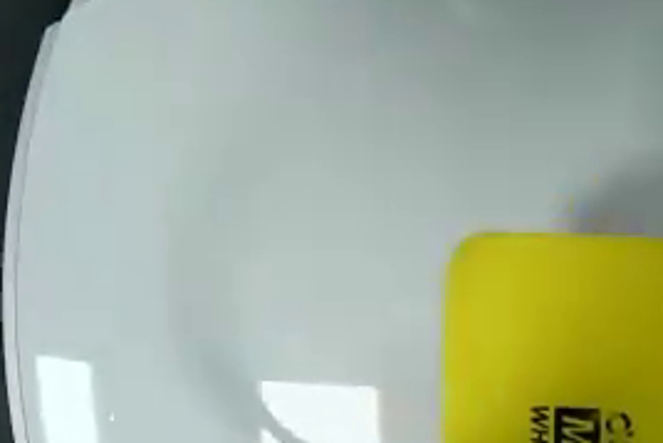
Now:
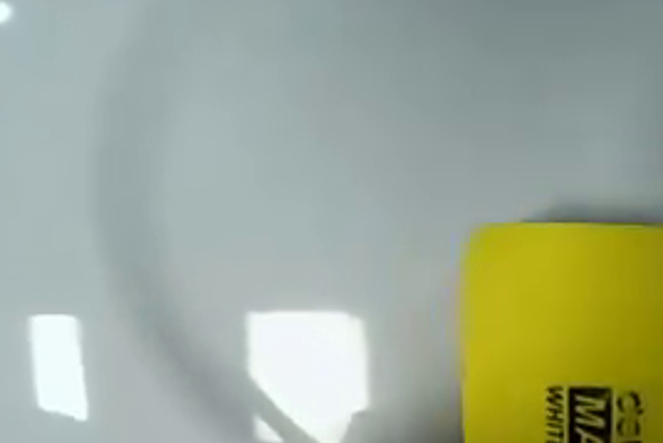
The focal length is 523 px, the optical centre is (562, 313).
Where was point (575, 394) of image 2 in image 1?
moved
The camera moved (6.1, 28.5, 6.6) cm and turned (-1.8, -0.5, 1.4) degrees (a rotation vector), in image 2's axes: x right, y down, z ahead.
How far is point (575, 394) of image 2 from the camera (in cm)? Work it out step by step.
Same point in image 1: it moved, so can't triangulate
Depth ≈ 10.2 cm
